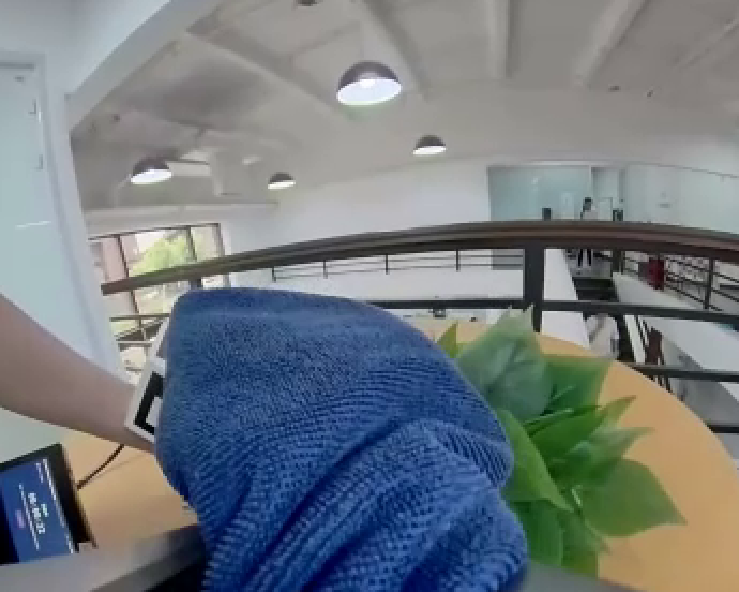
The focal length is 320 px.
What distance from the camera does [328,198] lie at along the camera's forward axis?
6488 millimetres

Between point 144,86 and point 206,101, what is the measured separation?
0.983 metres

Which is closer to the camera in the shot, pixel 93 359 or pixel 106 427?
pixel 106 427

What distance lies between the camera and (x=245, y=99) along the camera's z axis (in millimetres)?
4340

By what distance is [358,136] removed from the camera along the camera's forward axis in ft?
19.555

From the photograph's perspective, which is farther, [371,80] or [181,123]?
[181,123]

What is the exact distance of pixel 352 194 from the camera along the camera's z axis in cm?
640.9

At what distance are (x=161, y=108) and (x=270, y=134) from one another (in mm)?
2032

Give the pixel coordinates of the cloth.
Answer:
(333,498)

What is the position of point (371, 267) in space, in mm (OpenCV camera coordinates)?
(48, -586, 6685)

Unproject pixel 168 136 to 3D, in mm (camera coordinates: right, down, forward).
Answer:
(-2916, -2584, 4242)

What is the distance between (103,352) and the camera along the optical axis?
145.3cm

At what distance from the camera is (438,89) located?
5.392 meters

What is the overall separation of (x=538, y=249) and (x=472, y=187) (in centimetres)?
569.6

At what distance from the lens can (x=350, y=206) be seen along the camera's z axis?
648.7cm

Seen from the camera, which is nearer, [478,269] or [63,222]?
[63,222]

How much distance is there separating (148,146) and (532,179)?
6.560 m

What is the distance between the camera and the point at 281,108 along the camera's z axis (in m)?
4.908
